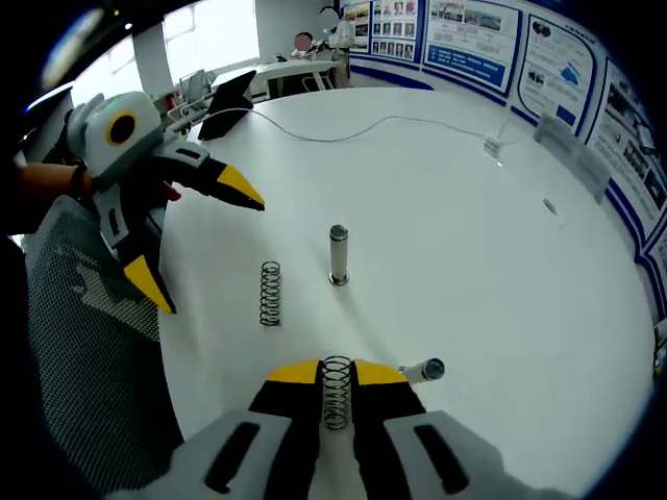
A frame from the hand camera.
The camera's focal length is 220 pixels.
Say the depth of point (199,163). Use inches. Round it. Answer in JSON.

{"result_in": 6}

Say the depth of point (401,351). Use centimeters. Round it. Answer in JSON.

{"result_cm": 15}

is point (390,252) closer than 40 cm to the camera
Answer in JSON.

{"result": true}

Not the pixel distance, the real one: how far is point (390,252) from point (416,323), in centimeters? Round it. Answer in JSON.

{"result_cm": 7}

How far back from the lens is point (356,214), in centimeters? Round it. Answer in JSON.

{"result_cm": 23}

